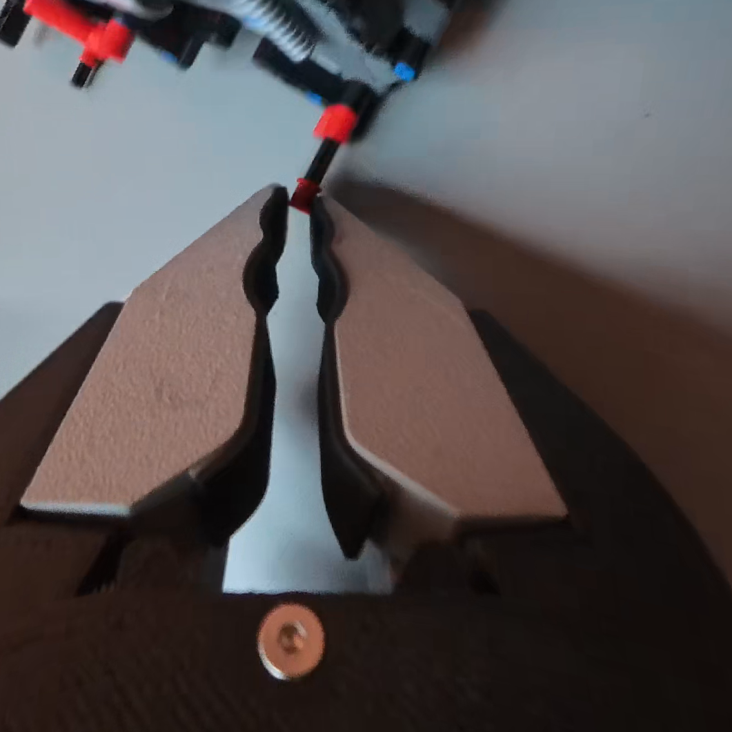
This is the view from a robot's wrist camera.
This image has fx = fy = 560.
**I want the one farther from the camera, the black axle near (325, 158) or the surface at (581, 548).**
The black axle near (325, 158)

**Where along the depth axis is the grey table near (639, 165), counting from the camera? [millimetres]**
124 mm

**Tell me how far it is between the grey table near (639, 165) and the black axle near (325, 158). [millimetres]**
71 mm

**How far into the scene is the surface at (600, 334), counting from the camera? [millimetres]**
127 mm

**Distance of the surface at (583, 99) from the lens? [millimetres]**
127 mm

